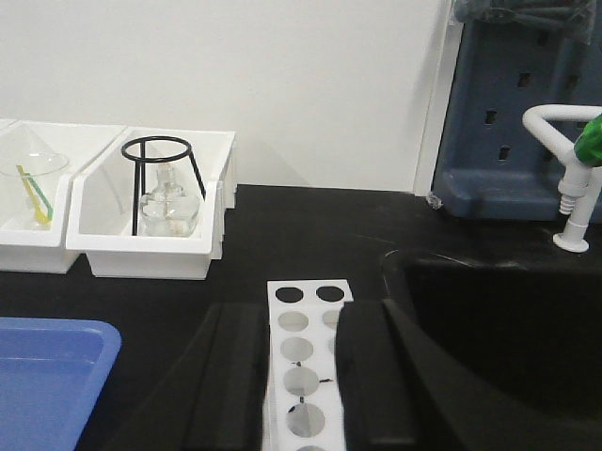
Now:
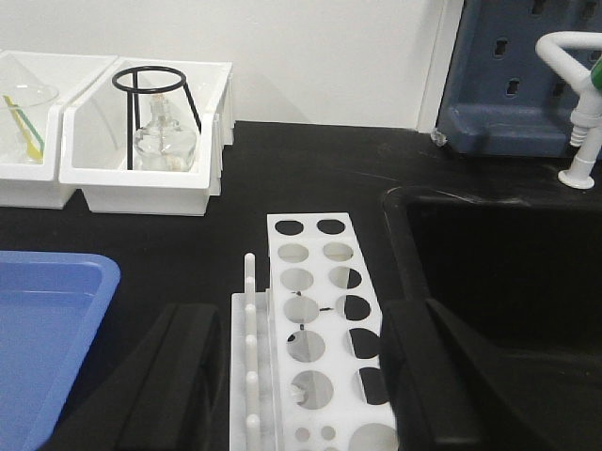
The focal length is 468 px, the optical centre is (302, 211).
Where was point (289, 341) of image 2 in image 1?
[289, 414]
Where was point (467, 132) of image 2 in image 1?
[462, 196]
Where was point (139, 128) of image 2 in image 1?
[145, 193]
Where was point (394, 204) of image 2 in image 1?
[393, 267]
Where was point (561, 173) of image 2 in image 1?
[555, 236]
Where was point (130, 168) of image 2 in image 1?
[134, 234]
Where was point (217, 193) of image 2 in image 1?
[219, 256]
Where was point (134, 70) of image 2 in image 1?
[143, 140]
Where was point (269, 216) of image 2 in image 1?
[270, 283]
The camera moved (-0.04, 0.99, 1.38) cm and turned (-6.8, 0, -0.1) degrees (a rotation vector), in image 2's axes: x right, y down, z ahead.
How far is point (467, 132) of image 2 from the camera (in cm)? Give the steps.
In image 1: (462, 196)
Lens distortion: small
Corrected for the turn = (462, 196) rotated by (6.8, 0, 0.1) degrees = (464, 140)
Parallax in y = 140 - 132 = 8 px, too small to triangulate
Depth ~ 64.7 cm
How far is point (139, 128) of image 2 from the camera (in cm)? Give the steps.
In image 1: (145, 193)
Lens distortion: small
Corrected for the turn = (145, 193) rotated by (6.8, 0, 0.1) degrees = (143, 137)
Parallax in y = 137 - 128 = 9 px, too small to triangulate
Depth ~ 55.8 cm
